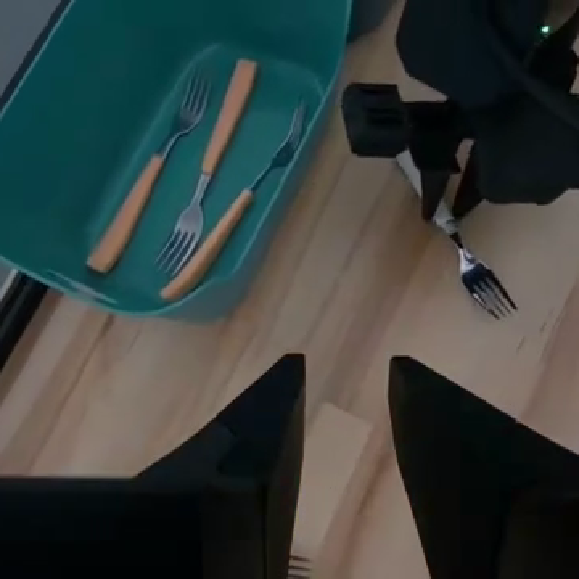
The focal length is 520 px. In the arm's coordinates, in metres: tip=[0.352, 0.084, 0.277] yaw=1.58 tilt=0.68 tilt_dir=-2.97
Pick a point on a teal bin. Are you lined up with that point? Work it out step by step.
Teal bin: pixel (78, 131)
Spot straight below the gripper: (375, 444)
Gap right in the image ≈ -0.216 m
Gap up in the image ≈ 0.227 m
Image right, in the arm's axes = (cos(yaw), sin(yaw)) = (cos(1.58), sin(1.58)) = (-0.009, 1.000)
Image up, in the arm's axes = (-sin(yaw), cos(yaw)) = (-1.000, -0.009)
Move = gap right × image right + gap up × image up = -0.216 × (-0.009, 1.000) + 0.227 × (-1.000, -0.009) = (-0.225, -0.218) m
New position = tip + move = (0.352, 0.084) + (-0.225, -0.218) = (0.127, -0.134) m
Distance to move = √((-0.225)² + (-0.218)²) = 0.313 m
Lined up (within 0.02 m)? 0.313 ≥ 0.02, so no
